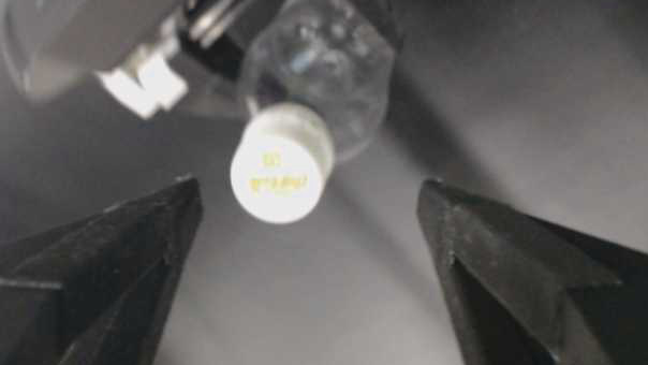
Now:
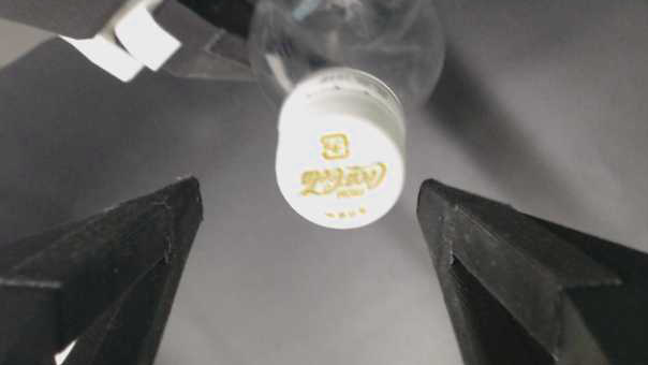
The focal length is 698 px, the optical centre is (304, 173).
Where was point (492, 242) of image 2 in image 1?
on the gripper
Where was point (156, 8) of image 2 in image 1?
[171, 58]
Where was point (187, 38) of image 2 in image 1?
[194, 83]
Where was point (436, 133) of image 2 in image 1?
[412, 171]
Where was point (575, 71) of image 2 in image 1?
[532, 124]
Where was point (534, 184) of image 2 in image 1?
hidden
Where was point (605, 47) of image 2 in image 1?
[557, 105]
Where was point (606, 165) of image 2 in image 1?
[562, 208]
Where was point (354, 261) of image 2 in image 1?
[341, 280]
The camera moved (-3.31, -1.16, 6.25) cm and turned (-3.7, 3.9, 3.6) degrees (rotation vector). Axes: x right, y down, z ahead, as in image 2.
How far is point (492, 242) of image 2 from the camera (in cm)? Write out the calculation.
In image 1: it moves with the camera, so can't triangulate
Depth by eye: about 11.7 cm
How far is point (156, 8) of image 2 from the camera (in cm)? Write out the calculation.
In image 1: (171, 58)
Lens distortion: small
Without the rotation = (171, 58) rotated by (3.7, -3.9, -3.6) degrees = (110, 19)
Shift in x = 110 - 156 = -46 px
Pixels from centre = 110 - 304 = -194 px
Depth = (focal length * move right - pixels from centre * move ahead) / shift = (698 * (-3.31) - (-194) * 6.25) / (-46) = (-2310.38 - (-1212.5)) / (-46) = -1097.88 / (-46) = 23.9 cm
